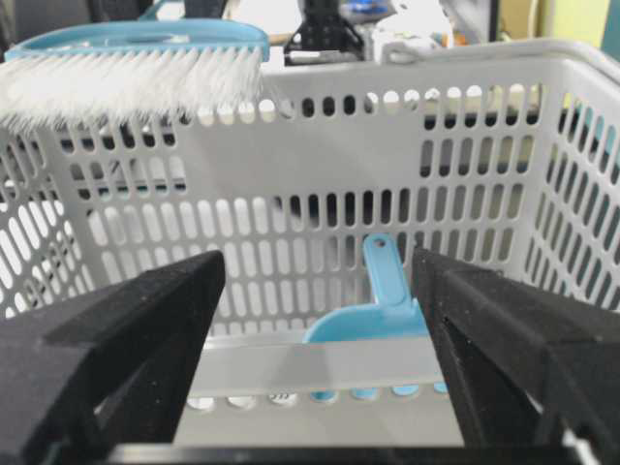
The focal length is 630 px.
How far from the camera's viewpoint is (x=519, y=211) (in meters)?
0.433

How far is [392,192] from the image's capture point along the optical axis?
414 mm

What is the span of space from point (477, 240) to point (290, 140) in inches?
5.92

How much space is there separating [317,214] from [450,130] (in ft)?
0.362

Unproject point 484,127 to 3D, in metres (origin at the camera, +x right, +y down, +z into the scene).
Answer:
(0.111, -0.071, 0.391)

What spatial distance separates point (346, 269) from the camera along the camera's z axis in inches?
17.58

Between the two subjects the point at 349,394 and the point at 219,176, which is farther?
the point at 219,176

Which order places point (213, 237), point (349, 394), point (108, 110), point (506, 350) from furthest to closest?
1. point (213, 237)
2. point (108, 110)
3. point (349, 394)
4. point (506, 350)

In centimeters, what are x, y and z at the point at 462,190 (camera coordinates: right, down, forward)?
(11.0, -3.6, 44.1)

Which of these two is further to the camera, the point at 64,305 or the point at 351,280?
the point at 351,280

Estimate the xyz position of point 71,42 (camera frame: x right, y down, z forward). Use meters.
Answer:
(-0.144, -0.122, 0.385)

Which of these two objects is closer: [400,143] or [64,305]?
[64,305]

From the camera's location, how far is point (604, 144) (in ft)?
1.120

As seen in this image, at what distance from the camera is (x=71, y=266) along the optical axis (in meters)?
0.434

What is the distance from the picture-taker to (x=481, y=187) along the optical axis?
44.1cm

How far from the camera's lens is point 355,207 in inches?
16.58

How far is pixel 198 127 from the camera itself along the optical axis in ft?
1.261

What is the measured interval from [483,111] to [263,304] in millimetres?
202

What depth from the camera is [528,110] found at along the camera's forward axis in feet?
1.361

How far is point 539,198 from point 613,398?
0.363 m

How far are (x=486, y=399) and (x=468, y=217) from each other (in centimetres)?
31.9

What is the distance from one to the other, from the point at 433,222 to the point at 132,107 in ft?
0.702

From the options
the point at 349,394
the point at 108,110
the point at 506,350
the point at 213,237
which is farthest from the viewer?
the point at 213,237
